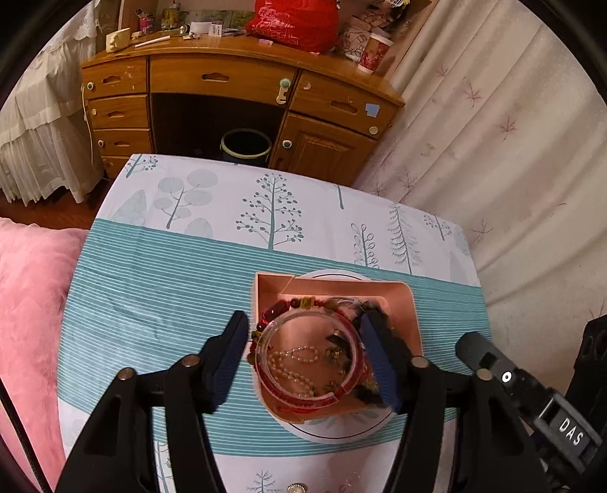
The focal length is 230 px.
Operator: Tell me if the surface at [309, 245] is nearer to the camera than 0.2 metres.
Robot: No.
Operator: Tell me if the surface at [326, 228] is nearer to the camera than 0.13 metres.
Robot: No.
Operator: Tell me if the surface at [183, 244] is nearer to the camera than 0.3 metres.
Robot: Yes.
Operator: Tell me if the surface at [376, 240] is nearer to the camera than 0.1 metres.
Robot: No.
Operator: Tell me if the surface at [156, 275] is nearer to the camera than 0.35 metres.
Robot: Yes.
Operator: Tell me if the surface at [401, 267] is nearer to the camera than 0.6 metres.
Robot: Yes.
